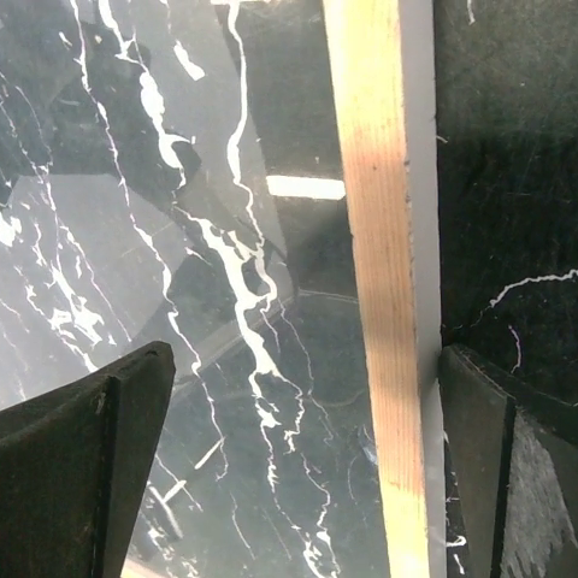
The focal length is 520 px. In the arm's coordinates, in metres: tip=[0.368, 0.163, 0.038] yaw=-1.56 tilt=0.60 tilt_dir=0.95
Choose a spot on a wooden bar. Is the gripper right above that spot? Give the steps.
Wooden bar: pixel (379, 29)
Going straight down, the gripper lands at: (337, 318)
Gap right in the image: about 0.016 m
Gap up in the image: about 0.084 m
Image right, in the arm's axes = (cos(yaw), sin(yaw)) = (cos(-1.56), sin(-1.56)) = (0.011, -1.000)
Image up, in the arm's axes = (-sin(yaw), cos(yaw)) = (1.000, 0.011)
Move = gap right * image right + gap up * image up = 0.016 * (0.011, -1.000) + 0.084 * (1.000, 0.011) = (0.084, -0.015) m
Target = tip + move = (0.368, 0.163) + (0.084, -0.015) = (0.452, 0.148) m
Length of the move = sqrt(0.084^2 + (-0.015)^2) = 0.085 m
Lined up (within 0.02 m)? 0.085 >= 0.02, so no
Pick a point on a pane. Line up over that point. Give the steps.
Pane: pixel (93, 155)
Going straight down, the gripper lands at: (337, 318)
Gap right in the image: about -0.094 m
Gap up in the image: about 0.041 m
Image right, in the arm's axes = (cos(yaw), sin(yaw)) = (cos(-1.56), sin(-1.56)) = (0.011, -1.000)
Image up, in the arm's axes = (-sin(yaw), cos(yaw)) = (1.000, 0.011)
Move = gap right * image right + gap up * image up = -0.094 * (0.011, -1.000) + 0.041 * (1.000, 0.011) = (0.040, 0.094) m
Target = tip + move = (0.368, 0.163) + (0.040, 0.094) = (0.408, 0.257) m
Length of the move = sqrt(0.040^2 + 0.094^2) = 0.102 m
Lined up already (within 0.02 m)? 0.102 >= 0.02, so no
